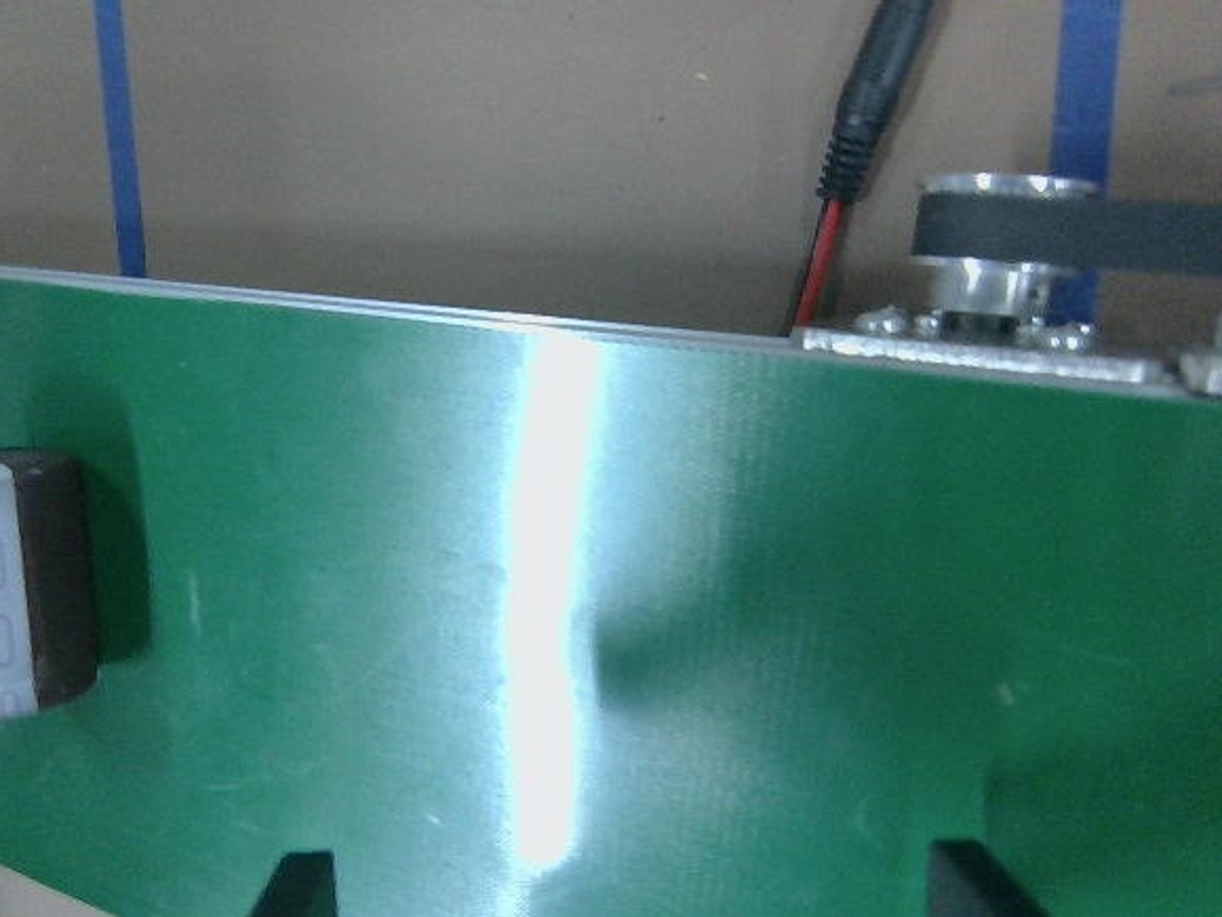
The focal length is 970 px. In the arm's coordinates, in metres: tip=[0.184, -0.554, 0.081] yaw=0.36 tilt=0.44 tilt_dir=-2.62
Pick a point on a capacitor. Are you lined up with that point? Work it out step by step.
Capacitor: at (7, 532)
Going straight down, the gripper lands at: (650, 832)
Error right in the image: about -0.128 m
Error up in the image: about 0.050 m
Image right, in the arm's axes = (cos(yaw), sin(yaw)) = (cos(0.36), sin(0.36)) = (0.936, 0.352)
Image up, in the arm's axes = (-sin(yaw), cos(yaw)) = (-0.352, 0.936)
Move = error right * image right + error up * image up = -0.128 * (0.936, 0.352) + 0.050 * (-0.352, 0.936) = (-0.137, 0.002) m
Goal = tip + move = (0.184, -0.554) + (-0.137, 0.002) = (0.047, -0.552) m
Length of the move = sqrt((-0.137)^2 + 0.002^2) = 0.137 m
Lined up (within 0.02 m)? 0.137 >= 0.02, so no
